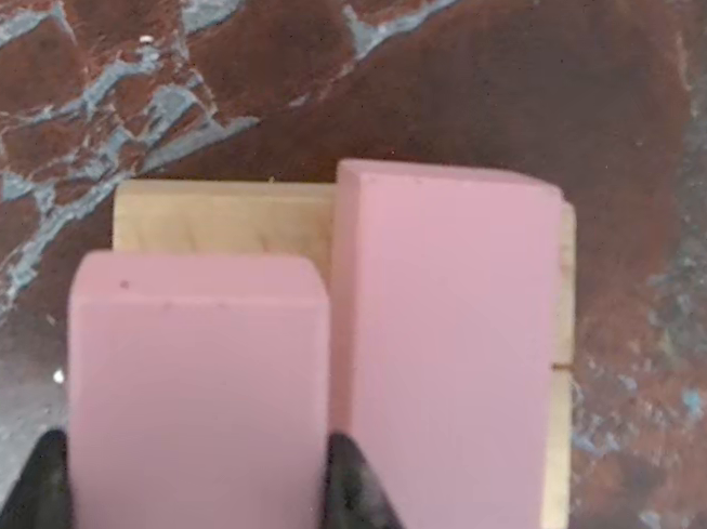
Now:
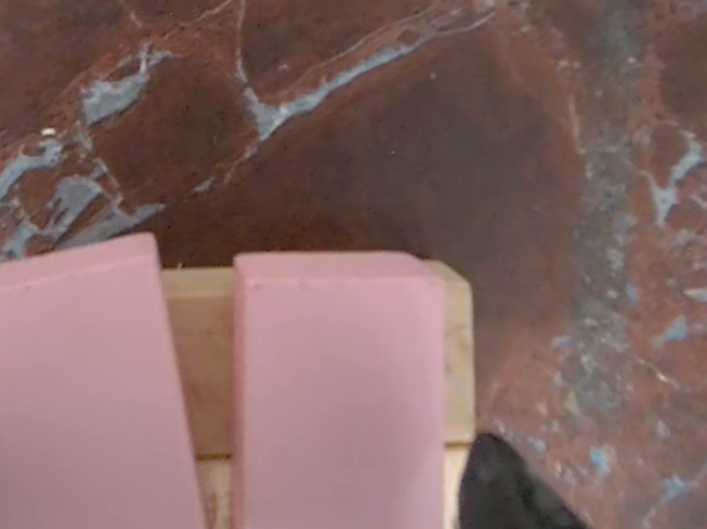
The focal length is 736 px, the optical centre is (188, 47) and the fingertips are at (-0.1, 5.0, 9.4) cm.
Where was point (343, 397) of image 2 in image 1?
[455, 302]
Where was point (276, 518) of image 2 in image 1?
[383, 418]
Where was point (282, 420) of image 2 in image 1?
[393, 321]
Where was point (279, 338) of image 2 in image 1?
[394, 235]
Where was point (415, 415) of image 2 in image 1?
[526, 326]
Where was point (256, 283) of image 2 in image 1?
[369, 179]
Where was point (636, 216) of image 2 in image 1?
out of view
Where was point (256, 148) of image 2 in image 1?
[352, 66]
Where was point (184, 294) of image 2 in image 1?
[282, 200]
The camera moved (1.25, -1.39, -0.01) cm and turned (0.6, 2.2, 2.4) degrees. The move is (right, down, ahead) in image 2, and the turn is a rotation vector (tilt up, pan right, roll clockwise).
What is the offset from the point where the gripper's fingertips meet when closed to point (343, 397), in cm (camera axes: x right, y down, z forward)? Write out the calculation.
Match in image 1: (455, 302)
Lens distortion: small
Corrected for the turn = (455, 302) rotated by (-0.6, -2.2, -2.4) degrees = (435, 296)
Disparity in y = 296 − 397 = -101 px
Pixels from centre = 296 − 47 = 249 px
Depth = (focal length × move down − pixels from centre × move ahead) ÷ disparity = (736 × (-1.39) − 249 × (-0.01)) ÷ (-101) = (-1023.04 − (-2.49)) ÷ (-101) = -1020.55 ÷ (-101) = 10.1 cm
Right of the camera ≈ 2.1 cm
Down from the camera ≈ 4.5 cm
Offset = (right, down, depth) − fingertips = (2.1, 4.5, 10.1) − (-0.1, 5.0, 9.4) = (2.2, -0.5, 0.7) cm
Between the fingers? maybe
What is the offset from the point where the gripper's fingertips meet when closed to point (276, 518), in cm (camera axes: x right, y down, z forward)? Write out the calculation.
Match in image 1: (383, 418)
Lens distortion: small
Corrected for the turn = (383, 418) rotated by (-0.6, -2.2, -2.4) degrees = (369, 416)
Disparity in y = 416 − 518 = -102 px
Pixels from centre = 416 − 47 = 369 px
Depth = (focal length × move down − pixels from centre × move ahead) ÷ disparity = (736 × (-1.39) − 369 × (-0.01)) ÷ (-102) = (-1023.04 − (-3.69)) ÷ (-102) = -1019.35 ÷ (-102) = 10.0 cm
Right of the camera ≈ 1.2 cm
Down from the camera ≈ 6.0 cm
Offset = (right, down, depth) − fingertips = (1.2, 6.0, 10.0) − (-0.1, 5.0, 9.4) = (1.3, 1.0, 0.6) cm
Between the fingers? maybe
